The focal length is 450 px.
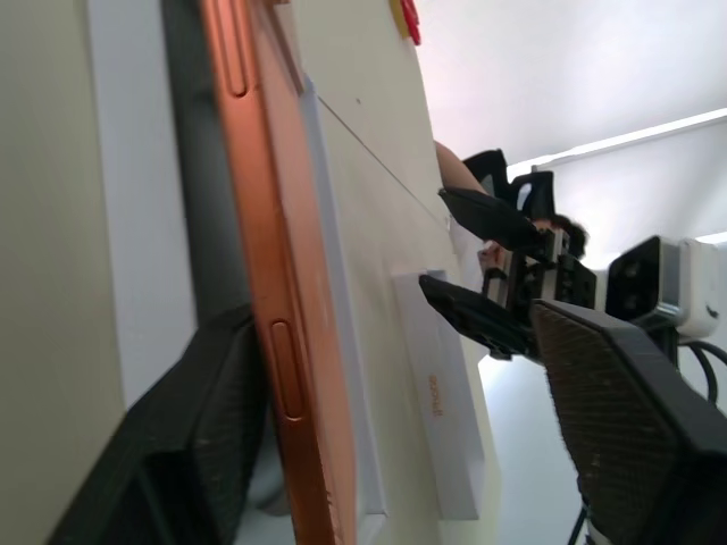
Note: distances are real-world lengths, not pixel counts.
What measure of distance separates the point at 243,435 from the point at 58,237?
57 mm

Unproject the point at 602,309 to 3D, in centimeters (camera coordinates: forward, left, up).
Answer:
(25.5, -13.7, -2.0)

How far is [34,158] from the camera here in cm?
8.8

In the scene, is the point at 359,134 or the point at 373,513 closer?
the point at 373,513

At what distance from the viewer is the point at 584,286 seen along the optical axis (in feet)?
0.842

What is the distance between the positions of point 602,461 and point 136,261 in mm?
103

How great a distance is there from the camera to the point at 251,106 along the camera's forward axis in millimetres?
70

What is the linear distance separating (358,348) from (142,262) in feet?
0.441

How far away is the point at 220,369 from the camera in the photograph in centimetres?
6.7

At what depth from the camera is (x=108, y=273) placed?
3.87 inches

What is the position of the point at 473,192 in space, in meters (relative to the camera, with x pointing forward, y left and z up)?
(0.247, -0.061, 0.045)

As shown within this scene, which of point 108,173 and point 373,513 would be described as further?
point 373,513

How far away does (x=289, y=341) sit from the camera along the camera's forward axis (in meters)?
0.073

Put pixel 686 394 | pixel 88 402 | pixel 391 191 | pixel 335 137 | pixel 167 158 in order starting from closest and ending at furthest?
pixel 686 394 → pixel 88 402 → pixel 167 158 → pixel 335 137 → pixel 391 191

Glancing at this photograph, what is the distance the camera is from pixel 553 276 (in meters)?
0.254

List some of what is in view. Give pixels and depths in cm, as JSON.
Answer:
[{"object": "white box", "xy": [138, 183], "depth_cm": 10.9}, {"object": "phone", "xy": [264, 274], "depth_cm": 7.1}]

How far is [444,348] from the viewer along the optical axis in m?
0.347

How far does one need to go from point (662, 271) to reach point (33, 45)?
0.253 meters
